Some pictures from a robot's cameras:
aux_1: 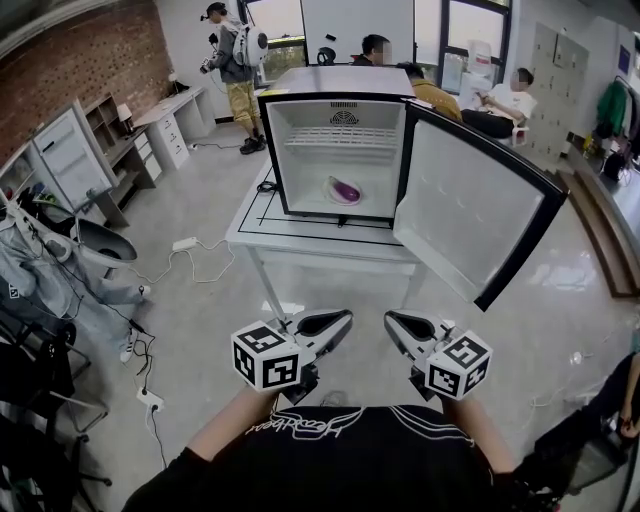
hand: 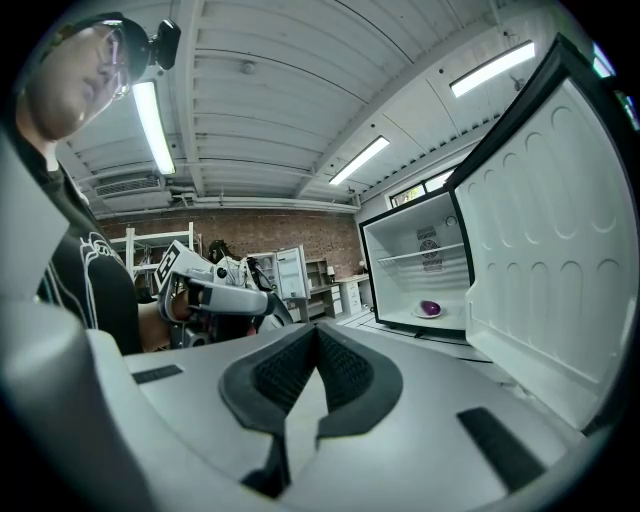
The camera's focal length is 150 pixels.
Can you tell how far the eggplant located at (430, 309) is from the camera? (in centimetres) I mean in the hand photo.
47 centimeters

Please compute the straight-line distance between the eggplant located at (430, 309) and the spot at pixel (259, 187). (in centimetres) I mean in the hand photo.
341 centimeters

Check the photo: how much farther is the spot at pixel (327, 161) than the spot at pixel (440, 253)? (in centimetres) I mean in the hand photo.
167 centimeters

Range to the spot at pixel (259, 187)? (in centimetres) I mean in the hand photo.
299 centimeters

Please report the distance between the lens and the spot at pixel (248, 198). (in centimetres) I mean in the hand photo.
265 centimeters

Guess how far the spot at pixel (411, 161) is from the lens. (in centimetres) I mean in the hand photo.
269 centimeters

